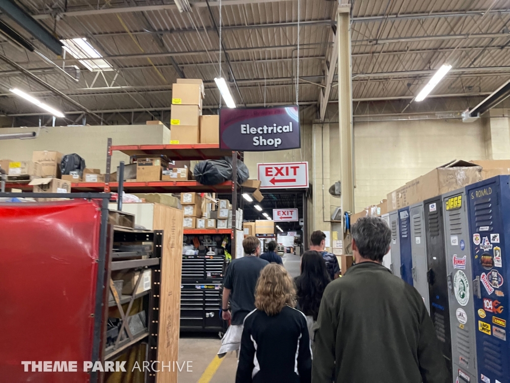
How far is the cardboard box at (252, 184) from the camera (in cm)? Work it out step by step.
Opposite edges: (241, 184), (259, 187)
Actual span ≈ 36.5 cm
Apparent span = √((259 − 241)² + (187 − 184)²) = 18 px
Focal length ≈ 350 px
Depth = focal length × actual span / apparent span = 350 × 36.5 / 18 = 709.7 cm
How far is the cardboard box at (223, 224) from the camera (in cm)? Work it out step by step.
Opposite edges: (216, 224), (231, 224)
Actual span ≈ 28.1 cm
Apparent span = 231 − 216 = 15 px
Depth = focal length × actual span / apparent span = 350 × 28.1 / 15 = 655.7 cm
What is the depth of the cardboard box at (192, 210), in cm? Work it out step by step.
Opposite edges: (183, 211), (201, 211)
Actual span ≈ 34.3 cm
Apparent span = 201 − 183 = 18 px
Depth = focal length × actual span / apparent span = 350 × 34.3 / 18 = 666.9 cm
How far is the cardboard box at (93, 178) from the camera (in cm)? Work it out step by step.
Opposite edges: (83, 177), (104, 177)
Actual span ≈ 39.3 cm
Apparent span = 104 − 83 = 21 px
Depth = focal length × actual span / apparent span = 350 × 39.3 / 21 = 655.0 cm
